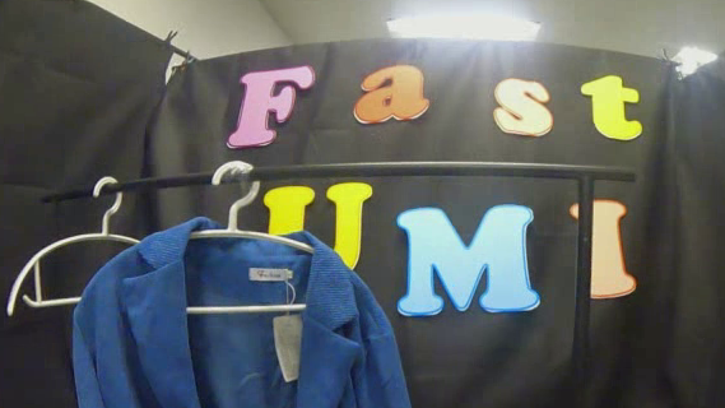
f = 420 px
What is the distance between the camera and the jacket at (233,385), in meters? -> 0.428 meters, roughly.
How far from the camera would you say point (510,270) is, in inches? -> 36.5 inches or so.
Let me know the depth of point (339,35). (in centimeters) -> Point (339,35) sits about 320.0 centimeters away.
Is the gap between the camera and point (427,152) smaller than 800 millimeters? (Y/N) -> N
